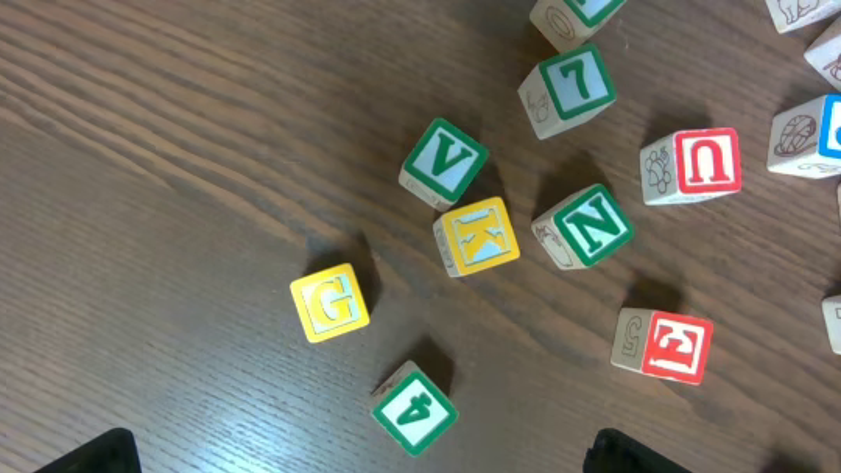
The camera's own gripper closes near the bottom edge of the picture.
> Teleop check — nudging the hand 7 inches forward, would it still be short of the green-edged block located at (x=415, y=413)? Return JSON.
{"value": false}
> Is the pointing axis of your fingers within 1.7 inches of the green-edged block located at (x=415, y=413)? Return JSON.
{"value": false}
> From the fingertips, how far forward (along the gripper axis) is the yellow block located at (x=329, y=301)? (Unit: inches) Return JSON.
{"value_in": 5.3}
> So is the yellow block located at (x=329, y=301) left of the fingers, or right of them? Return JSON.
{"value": "left"}
